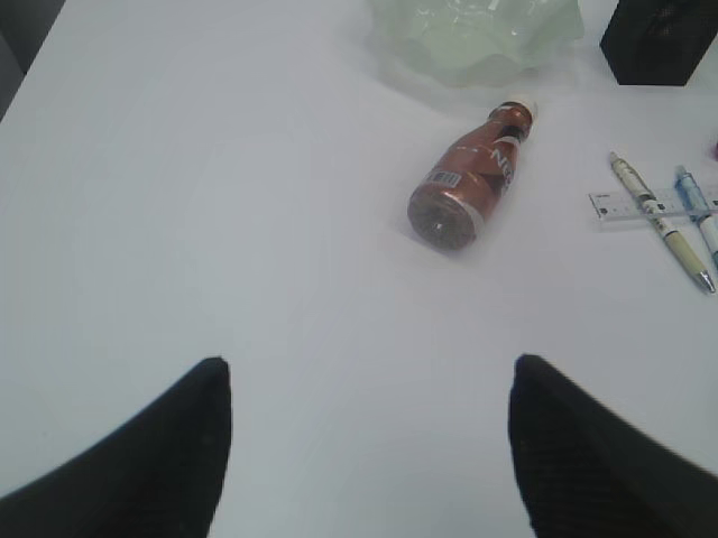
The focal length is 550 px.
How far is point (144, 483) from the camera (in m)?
0.077
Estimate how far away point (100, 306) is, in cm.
38.2
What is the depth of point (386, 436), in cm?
33.7
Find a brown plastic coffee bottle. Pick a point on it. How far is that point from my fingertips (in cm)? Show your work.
Where the fingertips would meet: at (370, 395), depth ≈ 12.0 cm
Brown plastic coffee bottle: at (460, 193), depth ≈ 38.5 cm
Ahead = object depth - fingertip depth = 38.5 - 12.0 = 26.5 cm
Right of the fingertips ≈ 6.8 cm
Down from the fingertips ≈ -7.2 cm
Straight-line distance = √(ahead² + right² + down²) = √(26.5² + 6.8² + (-7.2)²) = 28.3 cm
